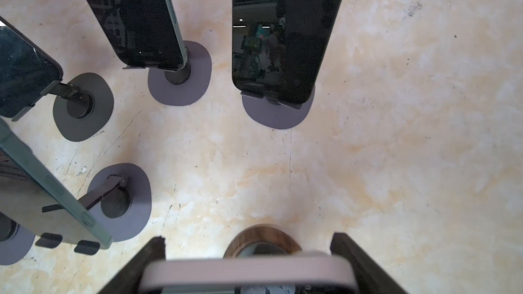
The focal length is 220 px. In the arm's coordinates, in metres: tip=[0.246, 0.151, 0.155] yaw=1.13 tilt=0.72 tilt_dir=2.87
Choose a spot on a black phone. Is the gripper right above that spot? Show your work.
Black phone: at (15, 73)
Going straight down, the gripper lands at: (246, 252)
Gap right in the picture ≈ -0.227 m
Gap up in the picture ≈ 0.124 m
Picture right, in the arm's axes = (cos(yaw), sin(yaw)) = (cos(1.13), sin(1.13)) = (0.427, 0.904)
Picture up, in the arm's axes = (-sin(yaw), cos(yaw)) = (-0.904, 0.427)
Move = gap right · picture right + gap up · picture up = -0.227 · (0.427, 0.904) + 0.124 · (-0.904, 0.427) = (-0.209, -0.152) m
Goal = tip + move = (0.246, 0.151) + (-0.209, -0.152) = (0.037, -0.001) m
Distance to move = √((-0.209)² + (-0.152)²) = 0.258 m
Lined up (within 0.02 m)? 0.258 ≥ 0.02, so no
